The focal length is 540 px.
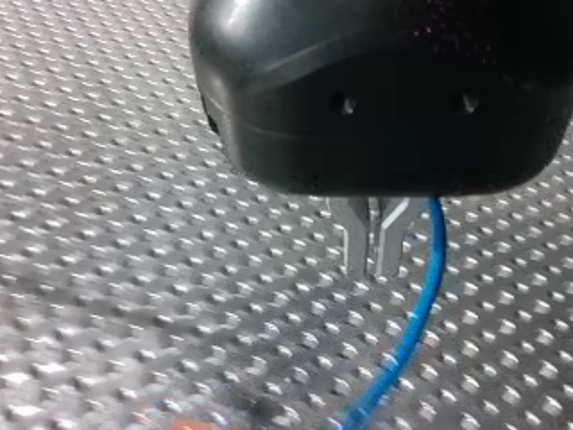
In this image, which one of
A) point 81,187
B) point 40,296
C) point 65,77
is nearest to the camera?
point 40,296

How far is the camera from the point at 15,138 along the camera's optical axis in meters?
0.36

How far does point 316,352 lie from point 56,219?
164 millimetres

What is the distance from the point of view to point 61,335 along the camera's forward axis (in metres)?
0.26

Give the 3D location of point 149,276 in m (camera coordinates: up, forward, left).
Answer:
(-0.032, 0.291, 0.071)

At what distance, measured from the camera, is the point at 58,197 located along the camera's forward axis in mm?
327

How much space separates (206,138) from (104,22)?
18.1 centimetres

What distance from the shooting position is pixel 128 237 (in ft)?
1.01

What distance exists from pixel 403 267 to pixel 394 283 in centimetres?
1.4

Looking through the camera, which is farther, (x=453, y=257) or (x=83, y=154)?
(x=83, y=154)

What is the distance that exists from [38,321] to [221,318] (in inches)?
3.34

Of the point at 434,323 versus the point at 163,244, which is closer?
the point at 434,323

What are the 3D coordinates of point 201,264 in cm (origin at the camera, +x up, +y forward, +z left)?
(-2.7, 29.9, 4.6)

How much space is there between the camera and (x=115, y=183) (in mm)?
338

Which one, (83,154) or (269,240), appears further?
(83,154)

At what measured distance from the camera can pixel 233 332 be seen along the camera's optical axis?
27.0 centimetres

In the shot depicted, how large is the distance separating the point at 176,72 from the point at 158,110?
0.169 ft

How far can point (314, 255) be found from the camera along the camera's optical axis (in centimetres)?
30.9

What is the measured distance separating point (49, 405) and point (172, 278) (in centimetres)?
8.1

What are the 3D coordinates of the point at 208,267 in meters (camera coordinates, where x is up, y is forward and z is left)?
(-0.029, 0.297, 0.042)

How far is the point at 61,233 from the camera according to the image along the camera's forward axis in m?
0.31

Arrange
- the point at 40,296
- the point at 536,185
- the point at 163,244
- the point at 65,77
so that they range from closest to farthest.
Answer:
1. the point at 40,296
2. the point at 163,244
3. the point at 536,185
4. the point at 65,77

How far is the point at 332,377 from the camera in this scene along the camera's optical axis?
0.839 feet
